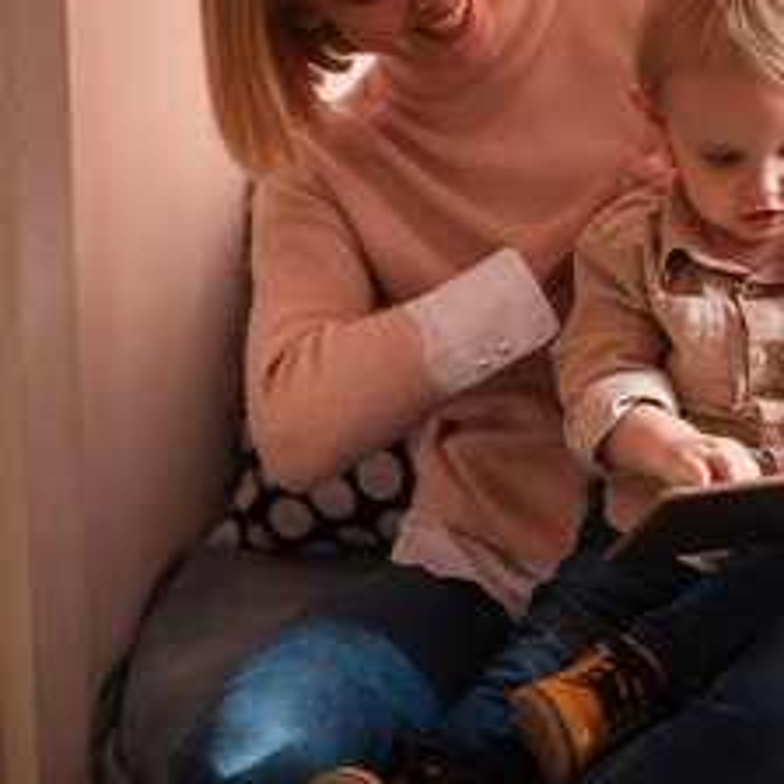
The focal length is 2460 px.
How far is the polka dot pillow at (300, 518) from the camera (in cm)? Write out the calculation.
Edges: (226, 500), (410, 497)
Real size: about 19.1 cm
Apparent size = sqrt((410 - 226)^2 + (500 - 497)^2) = 184 px
Distance = focal length * real size / apparent size = 2460 * 19.1 / 184 = 255.4 cm
